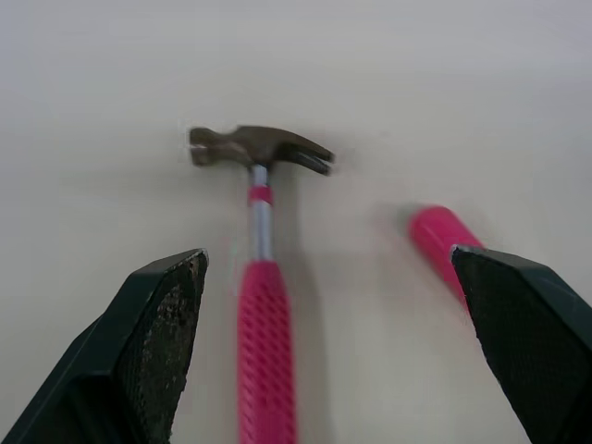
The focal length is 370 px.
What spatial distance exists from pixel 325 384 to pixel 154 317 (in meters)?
0.085

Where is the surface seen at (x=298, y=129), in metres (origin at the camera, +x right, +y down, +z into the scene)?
(0.000, -0.048, 0.185)

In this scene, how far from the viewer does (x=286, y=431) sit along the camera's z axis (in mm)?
114

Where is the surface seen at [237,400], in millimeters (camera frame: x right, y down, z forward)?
(-21, 61, 123)

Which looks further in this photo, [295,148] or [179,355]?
[295,148]

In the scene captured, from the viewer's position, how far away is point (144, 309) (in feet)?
0.211

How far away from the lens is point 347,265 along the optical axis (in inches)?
6.00

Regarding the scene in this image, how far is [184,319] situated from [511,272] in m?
0.072

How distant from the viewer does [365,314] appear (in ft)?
0.467

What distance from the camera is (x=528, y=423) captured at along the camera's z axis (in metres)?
0.070

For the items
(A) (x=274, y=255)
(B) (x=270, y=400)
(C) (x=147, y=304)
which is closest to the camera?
(C) (x=147, y=304)

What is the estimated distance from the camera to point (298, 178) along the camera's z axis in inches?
6.72

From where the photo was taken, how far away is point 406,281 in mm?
149

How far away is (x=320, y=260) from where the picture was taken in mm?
153

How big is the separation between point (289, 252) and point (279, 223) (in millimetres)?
14

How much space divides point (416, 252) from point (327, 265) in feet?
0.128

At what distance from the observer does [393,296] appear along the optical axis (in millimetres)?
146

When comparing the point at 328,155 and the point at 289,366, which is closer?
the point at 289,366

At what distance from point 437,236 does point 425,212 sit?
0.012 meters

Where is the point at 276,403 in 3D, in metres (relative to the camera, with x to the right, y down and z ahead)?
(-0.007, 0.059, 0.118)

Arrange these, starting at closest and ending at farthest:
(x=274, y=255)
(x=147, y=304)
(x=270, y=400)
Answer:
1. (x=147, y=304)
2. (x=270, y=400)
3. (x=274, y=255)

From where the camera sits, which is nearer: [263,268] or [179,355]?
[179,355]
